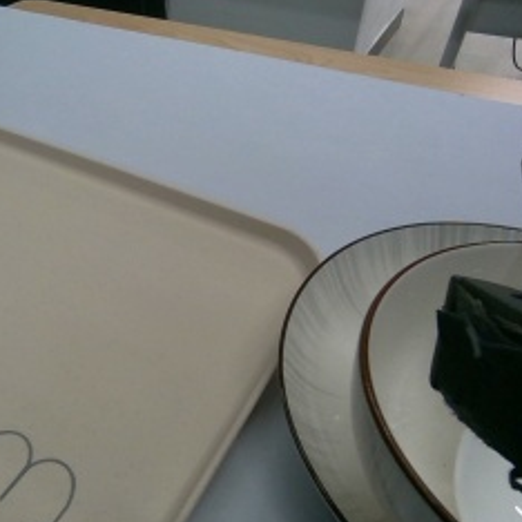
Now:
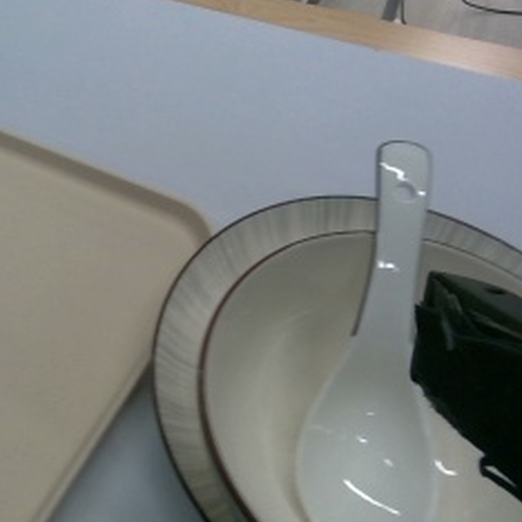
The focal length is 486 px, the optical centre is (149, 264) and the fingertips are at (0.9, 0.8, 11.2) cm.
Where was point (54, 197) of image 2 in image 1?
[152, 223]
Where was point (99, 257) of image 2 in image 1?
[202, 281]
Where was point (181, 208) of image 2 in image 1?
[283, 235]
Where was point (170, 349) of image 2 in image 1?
[296, 368]
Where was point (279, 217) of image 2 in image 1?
[393, 241]
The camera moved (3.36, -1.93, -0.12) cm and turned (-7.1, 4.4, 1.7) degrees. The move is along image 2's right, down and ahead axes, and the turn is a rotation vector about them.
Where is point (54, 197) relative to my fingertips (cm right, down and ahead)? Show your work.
Match in image 1: (152, 223)
Lens distortion: small
Corrected for the turn = (152, 223) rotated by (7.1, -4.4, -1.7) degrees = (112, 162)
Parallax in x = 112 − 54 = 58 px
Pixels from centre = 112 − 149 = -37 px
Depth = (focal length × move right − pixels from centre × move ahead) / parallax = (486 × 3.36 − (-37) × (-0.12)) / 58 = (1632.96 − 4.44) / 58 = 1628.52 / 58 = 28.1 cm
Right of the camera = (x − centre x) × depth / focal length = (54 − 149) × 28.1 / 486 = -5.5 cm
Down from the camera = (y − centre y) × depth / focal length = (197 − 264) × 28.1 / 486 = -3.9 cm
Offset = (right, down, depth) − fingertips = (-5.5, -3.9, 28.1) − (0.9, 0.8, 11.2) = (-6.4, -4.7, 16.9) cm
Between the fingers? no
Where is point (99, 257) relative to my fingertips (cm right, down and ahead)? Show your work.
Match in image 1: (202, 281)
Lens distortion: small
Corrected for the turn = (202, 281) rotated by (7.1, -4.4, -1.7) degrees = (164, 220)
Parallax in x = 164 − 99 = 65 px
Pixels from centre = 164 − 149 = 15 px
Depth = (focal length × move right − pixels from centre × move ahead) / parallax = (486 × 3.36 − 15 × (-0.12)) / 65 = (1632.96 − (-1.8)) / 65 = 1634.76 / 65 = 25.2 cm
Right of the camera = (x − centre x) × depth / focal length = (99 − 149) × 25.2 / 486 = -2.6 cm
Down from the camera = (y − centre y) × depth / focal length = (257 − 264) × 25.2 / 486 = -0.4 cm
Offset = (right, down, depth) − fingertips = (-2.6, -0.4, 25.2) − (0.9, 0.8, 11.2) = (-3.5, -1.2, 14.0) cm
Between the fingers? no
